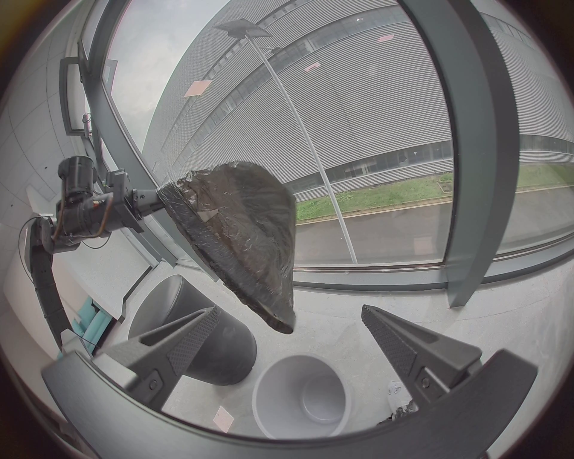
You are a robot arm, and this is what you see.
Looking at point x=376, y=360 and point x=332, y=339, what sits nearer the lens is point x=376, y=360.
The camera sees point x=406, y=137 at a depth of 28 centimeters.
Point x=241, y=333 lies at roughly 56 centimeters from the camera.
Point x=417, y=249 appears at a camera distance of 46 centimeters.
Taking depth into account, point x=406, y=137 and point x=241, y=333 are 85 centimeters apart.
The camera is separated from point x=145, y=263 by 271 centimeters.
